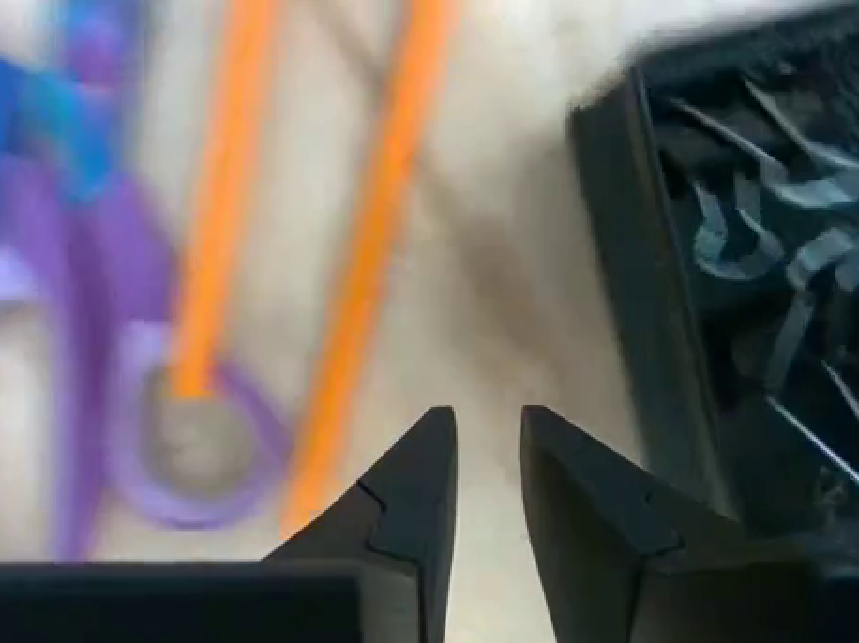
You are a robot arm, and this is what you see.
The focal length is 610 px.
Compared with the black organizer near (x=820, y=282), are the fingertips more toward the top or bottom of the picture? Bottom.
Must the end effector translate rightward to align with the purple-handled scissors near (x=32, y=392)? No.
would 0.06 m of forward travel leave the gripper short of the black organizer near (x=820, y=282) No.
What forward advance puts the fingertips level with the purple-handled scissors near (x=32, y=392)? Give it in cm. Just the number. 2.3
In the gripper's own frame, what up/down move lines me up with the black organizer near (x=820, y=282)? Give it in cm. up 2.1
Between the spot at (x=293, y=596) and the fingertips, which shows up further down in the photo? The spot at (x=293, y=596).
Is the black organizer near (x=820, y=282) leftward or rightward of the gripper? right
